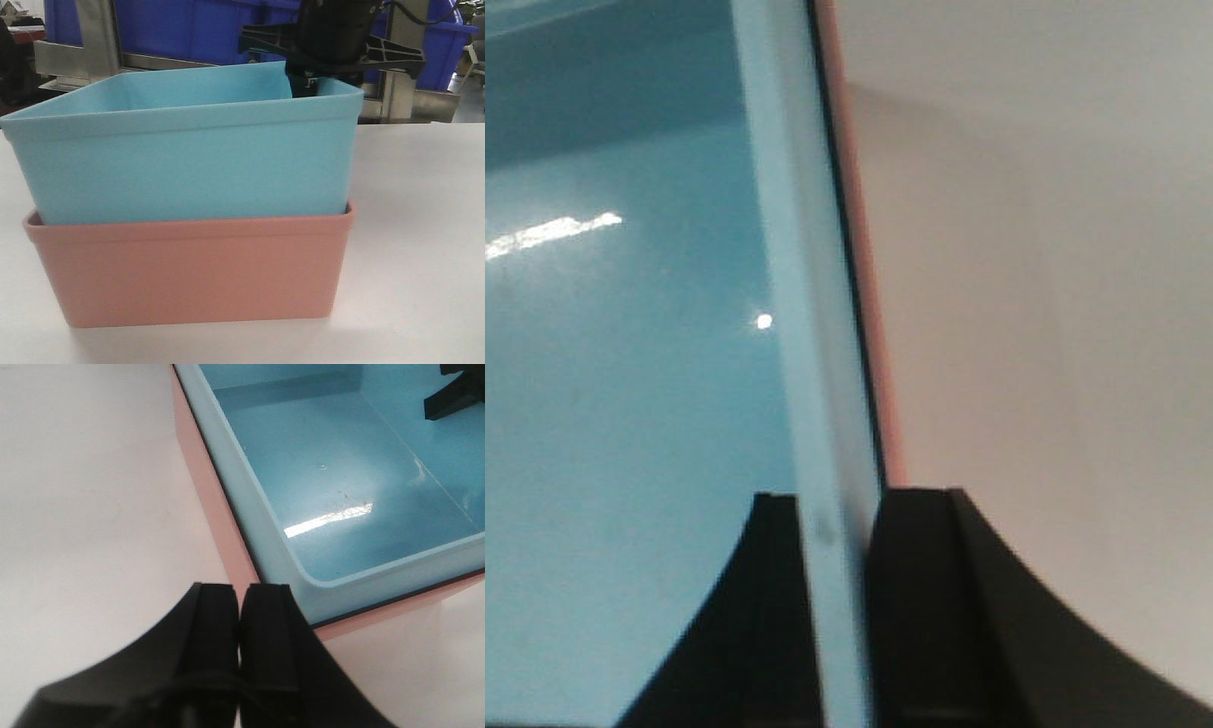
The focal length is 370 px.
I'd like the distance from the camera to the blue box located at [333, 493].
34.7 cm
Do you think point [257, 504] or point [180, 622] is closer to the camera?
point [180, 622]
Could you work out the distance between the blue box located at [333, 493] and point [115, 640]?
22.9 cm
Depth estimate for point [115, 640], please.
30.8 cm
